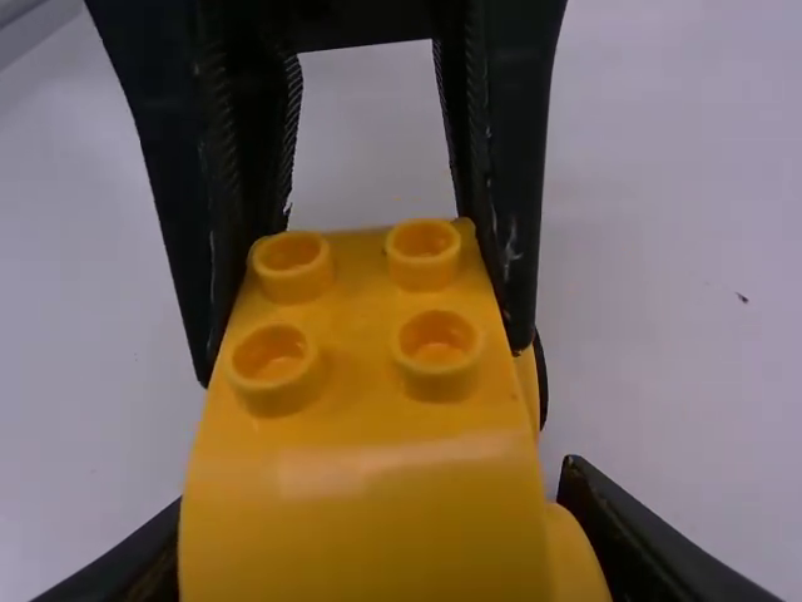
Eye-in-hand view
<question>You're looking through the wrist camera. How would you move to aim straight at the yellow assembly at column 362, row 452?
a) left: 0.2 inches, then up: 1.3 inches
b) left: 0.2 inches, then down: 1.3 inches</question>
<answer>a</answer>
